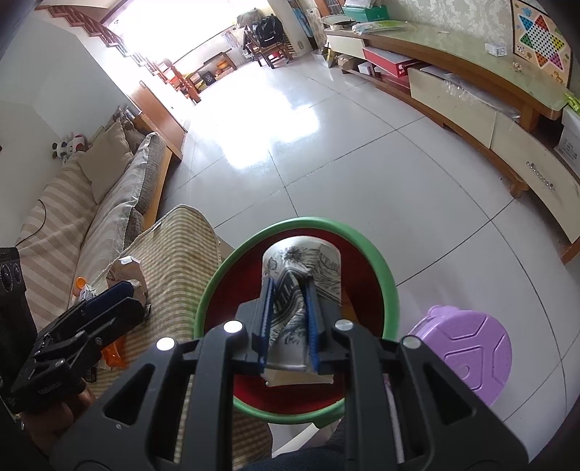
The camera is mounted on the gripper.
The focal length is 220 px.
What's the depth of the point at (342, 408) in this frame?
The depth is 14.6 cm.

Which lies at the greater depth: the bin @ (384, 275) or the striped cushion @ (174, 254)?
That's the striped cushion.

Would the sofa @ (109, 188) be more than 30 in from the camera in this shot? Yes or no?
Yes

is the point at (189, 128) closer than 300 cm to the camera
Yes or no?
Yes

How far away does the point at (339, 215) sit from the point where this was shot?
78.8 cm, roughly.

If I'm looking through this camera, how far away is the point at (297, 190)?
Depth: 94.4 cm.

